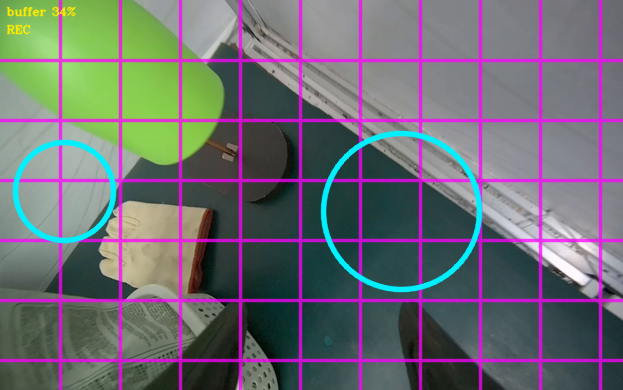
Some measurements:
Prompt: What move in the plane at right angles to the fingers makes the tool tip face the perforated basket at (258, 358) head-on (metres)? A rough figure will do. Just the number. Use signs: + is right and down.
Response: -0.07, 0.19

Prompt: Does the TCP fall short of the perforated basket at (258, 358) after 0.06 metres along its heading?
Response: yes

